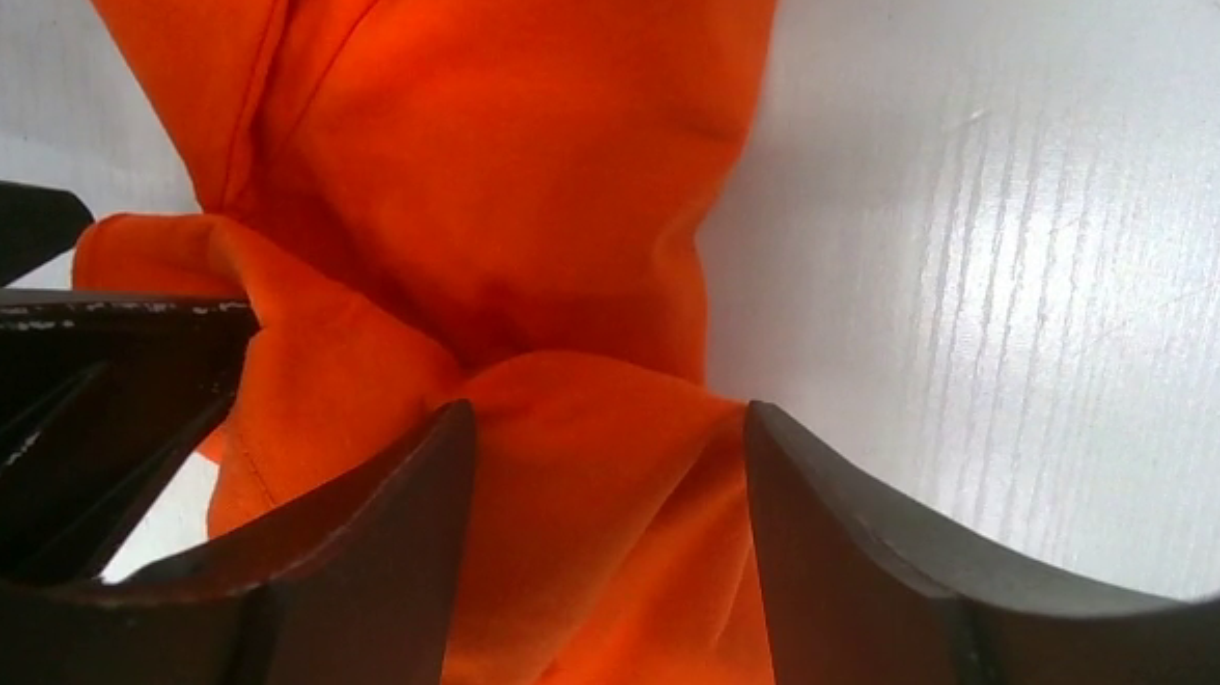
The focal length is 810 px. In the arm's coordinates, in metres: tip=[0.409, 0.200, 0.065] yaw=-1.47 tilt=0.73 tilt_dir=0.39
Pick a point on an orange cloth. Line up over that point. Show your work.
Orange cloth: pixel (445, 63)
Spot straight below the gripper: (615, 425)
Error right in the picture ≈ -0.051 m
Error up in the picture ≈ 0.072 m
Picture right, in the arm's axes = (cos(yaw), sin(yaw)) = (cos(-1.47), sin(-1.47)) = (0.101, -0.995)
Picture up, in the arm's axes = (-sin(yaw), cos(yaw)) = (0.995, 0.101)
Move = error right × picture right + error up × picture up = -0.051 × (0.101, -0.995) + 0.072 × (0.995, 0.101) = (0.066, 0.058) m
Goal = tip + move = (0.409, 0.200) + (0.066, 0.058) = (0.475, 0.258) m
Length of the move = √(0.066² + 0.058²) = 0.088 m
Lined up before the move (within 0.02 m)? 0.088 ≥ 0.02, so no
